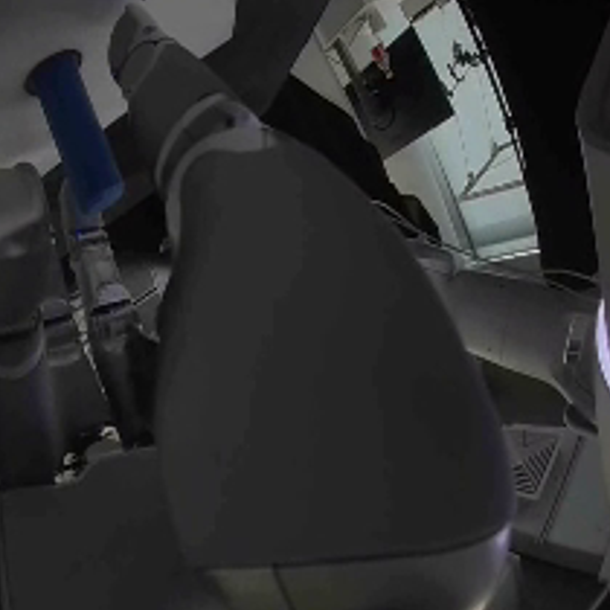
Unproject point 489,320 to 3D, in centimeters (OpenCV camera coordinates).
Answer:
(24.0, 2.3, 49.7)

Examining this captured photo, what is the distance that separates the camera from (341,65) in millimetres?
1455

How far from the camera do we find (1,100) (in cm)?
8.7

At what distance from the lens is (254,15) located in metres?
0.186

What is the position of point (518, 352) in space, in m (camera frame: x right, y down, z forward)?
(0.270, 0.056, 0.476)

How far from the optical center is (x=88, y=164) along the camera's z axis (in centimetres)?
9.7

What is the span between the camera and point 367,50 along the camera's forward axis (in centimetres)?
141.8

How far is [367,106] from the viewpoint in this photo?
154.6 cm

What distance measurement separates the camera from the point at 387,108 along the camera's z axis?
155.5 cm

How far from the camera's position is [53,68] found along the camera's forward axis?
8.9 cm

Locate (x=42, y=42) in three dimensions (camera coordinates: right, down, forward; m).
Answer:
(-0.070, -0.057, 0.079)

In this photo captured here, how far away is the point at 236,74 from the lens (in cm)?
26.5
